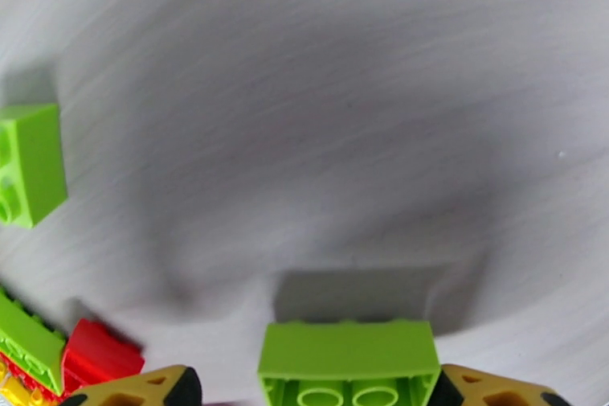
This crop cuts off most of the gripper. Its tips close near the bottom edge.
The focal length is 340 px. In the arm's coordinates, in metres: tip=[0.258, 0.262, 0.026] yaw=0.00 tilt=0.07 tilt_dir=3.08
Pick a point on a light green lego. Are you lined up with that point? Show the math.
Light green lego: pixel (345, 374)
Going straight down, the gripper lands at: (326, 387)
Offset right in the picture ~ 0.004 m
Offset up in the picture ~ 0.014 m
Picture right, in the arm's axes = (cos(yaw), sin(yaw)) = (cos(0.00), sin(0.00)) = (1.000, 0.000)
Picture up, in the arm's axes = (-sin(yaw), cos(yaw)) = (0.000, 1.000)
Move = offset right * picture right + offset up * picture up = 0.004 * (1.000, 0.000) + 0.014 * (0.000, 1.000) = (0.004, 0.014) m
Goal = tip + move = (0.258, 0.262) + (0.004, 0.014) = (0.262, 0.276) m
Distance to move = sqrt(0.004**2 + 0.014**2) = 0.015 m
Lined up (within 0.02 m)? 0.015 < 0.02, so yes
